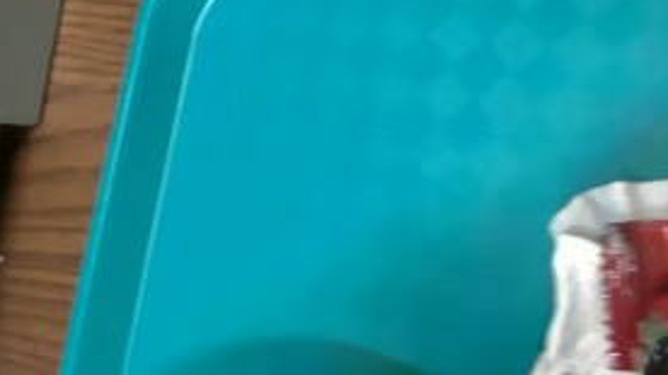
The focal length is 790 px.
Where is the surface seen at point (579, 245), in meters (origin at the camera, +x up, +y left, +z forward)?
(-0.013, -0.058, 0.196)

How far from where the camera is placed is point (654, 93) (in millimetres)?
216

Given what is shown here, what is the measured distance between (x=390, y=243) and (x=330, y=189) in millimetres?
25

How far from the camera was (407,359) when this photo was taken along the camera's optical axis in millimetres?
235

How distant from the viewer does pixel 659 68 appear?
8.48 inches

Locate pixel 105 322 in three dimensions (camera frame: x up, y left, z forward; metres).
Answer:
(-0.045, 0.077, 0.264)

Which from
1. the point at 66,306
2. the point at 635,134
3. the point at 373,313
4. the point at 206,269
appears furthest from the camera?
the point at 66,306

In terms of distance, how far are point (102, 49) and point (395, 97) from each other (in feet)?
0.38

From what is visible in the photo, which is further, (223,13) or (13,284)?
(13,284)

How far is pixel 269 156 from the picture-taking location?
0.838ft

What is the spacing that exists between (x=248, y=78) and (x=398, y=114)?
0.05 m

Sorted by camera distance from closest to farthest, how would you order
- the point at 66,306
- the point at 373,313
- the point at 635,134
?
the point at 635,134 → the point at 373,313 → the point at 66,306

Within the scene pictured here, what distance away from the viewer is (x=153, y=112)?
0.26 metres

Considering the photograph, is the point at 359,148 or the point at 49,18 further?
the point at 49,18

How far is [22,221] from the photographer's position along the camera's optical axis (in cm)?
29.4

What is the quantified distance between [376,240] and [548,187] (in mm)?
52

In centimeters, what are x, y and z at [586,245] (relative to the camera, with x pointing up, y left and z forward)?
(-1.3, -5.9, 19.5)

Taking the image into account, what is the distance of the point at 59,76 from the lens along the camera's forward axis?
292 mm

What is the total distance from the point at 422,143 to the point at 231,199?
0.216 ft

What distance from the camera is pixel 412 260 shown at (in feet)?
0.78

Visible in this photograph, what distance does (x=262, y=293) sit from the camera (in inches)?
9.94

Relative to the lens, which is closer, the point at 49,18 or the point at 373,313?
the point at 373,313

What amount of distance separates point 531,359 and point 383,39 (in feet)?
0.33
